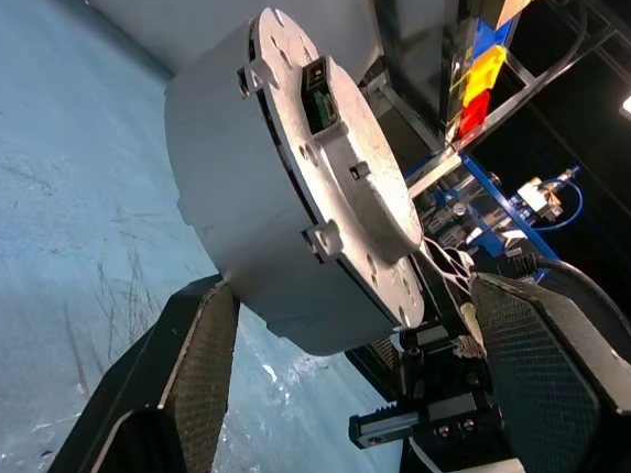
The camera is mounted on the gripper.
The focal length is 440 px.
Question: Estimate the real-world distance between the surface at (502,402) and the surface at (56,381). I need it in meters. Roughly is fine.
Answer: 0.16

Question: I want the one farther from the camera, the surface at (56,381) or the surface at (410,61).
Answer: surface at (410,61)

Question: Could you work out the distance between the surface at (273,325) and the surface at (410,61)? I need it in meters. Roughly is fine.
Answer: 1.00

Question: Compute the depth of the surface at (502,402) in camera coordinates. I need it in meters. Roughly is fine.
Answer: 0.09

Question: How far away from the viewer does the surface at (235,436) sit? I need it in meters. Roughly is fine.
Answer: 0.23

